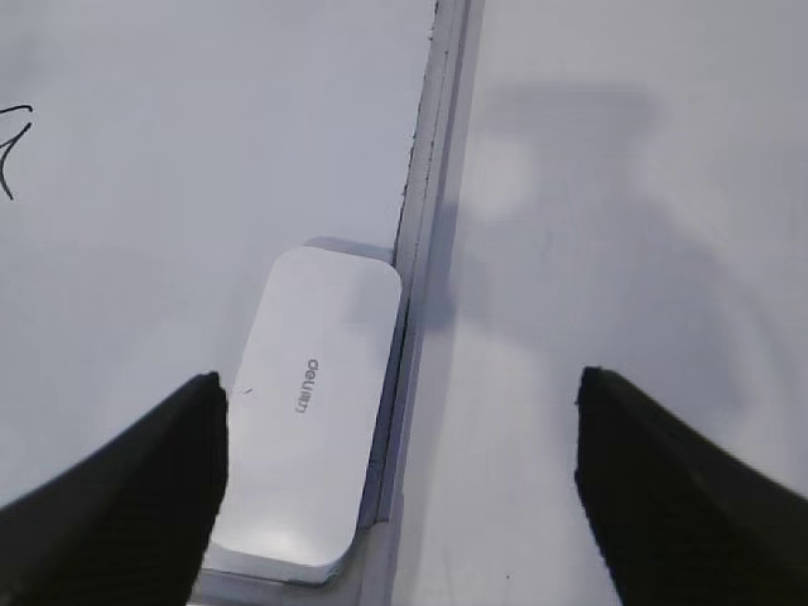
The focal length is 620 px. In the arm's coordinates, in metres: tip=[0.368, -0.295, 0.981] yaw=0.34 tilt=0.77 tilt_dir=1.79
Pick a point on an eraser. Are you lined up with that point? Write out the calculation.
Eraser: at (312, 405)
Where the gripper would land if lowered vertically: (356, 454)
Offset right in the picture ≈ -0.019 m
Offset up in the picture ≈ 0.019 m
Picture right, in the arm's axes = (cos(yaw), sin(yaw)) = (cos(0.34), sin(0.34)) = (0.943, 0.333)
Picture up, in the arm's axes = (-sin(yaw), cos(yaw)) = (-0.333, 0.943)
Move = offset right × picture right + offset up × picture up = -0.019 × (0.943, 0.333) + 0.019 × (-0.333, 0.943) = (-0.024, 0.012) m
New position = tip + move = (0.368, -0.295) + (-0.024, 0.012) = (0.344, -0.283) m
Distance to move = √((-0.024)² + 0.012²) = 0.027 m
Lined up (within 0.02 m)? 0.027 ≥ 0.02, so no
